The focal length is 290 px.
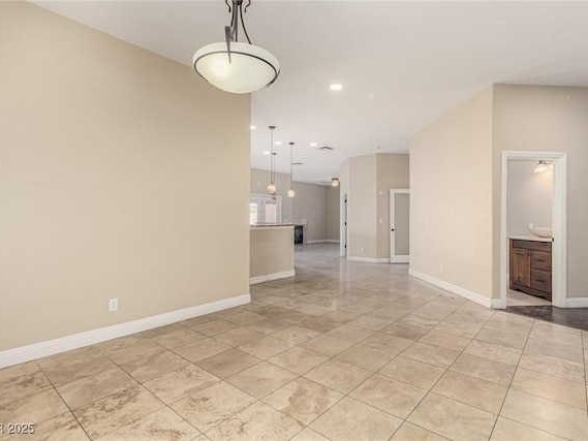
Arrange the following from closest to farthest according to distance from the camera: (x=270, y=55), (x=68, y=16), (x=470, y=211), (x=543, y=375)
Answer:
(x=270, y=55)
(x=543, y=375)
(x=68, y=16)
(x=470, y=211)

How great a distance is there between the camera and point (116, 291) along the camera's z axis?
3.20 metres

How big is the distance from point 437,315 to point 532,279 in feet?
7.31

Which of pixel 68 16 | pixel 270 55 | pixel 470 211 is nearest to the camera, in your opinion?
pixel 270 55

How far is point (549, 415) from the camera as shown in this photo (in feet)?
5.95

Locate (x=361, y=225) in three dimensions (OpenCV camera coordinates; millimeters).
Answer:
(2053, 157, 8798)

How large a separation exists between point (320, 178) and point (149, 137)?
10.5 m

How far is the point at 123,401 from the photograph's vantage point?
6.79ft

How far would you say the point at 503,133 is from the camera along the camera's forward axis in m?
4.01

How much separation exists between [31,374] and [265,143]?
6.22 m

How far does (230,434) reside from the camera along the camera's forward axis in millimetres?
1729

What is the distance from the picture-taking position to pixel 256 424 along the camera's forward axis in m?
1.80

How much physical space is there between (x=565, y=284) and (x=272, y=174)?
9604mm

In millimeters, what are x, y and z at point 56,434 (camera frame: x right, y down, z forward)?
(-1379, 1246, 1770)

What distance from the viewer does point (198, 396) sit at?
2.12 metres

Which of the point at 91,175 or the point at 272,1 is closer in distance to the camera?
the point at 272,1

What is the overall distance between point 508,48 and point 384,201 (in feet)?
17.9

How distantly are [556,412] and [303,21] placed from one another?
12.1ft

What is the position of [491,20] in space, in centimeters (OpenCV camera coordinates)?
(187, -189, 268)

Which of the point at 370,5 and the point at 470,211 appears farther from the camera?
the point at 470,211

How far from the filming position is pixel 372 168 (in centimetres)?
856

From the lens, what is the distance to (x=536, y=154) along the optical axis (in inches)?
158

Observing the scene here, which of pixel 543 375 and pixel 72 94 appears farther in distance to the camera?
pixel 72 94
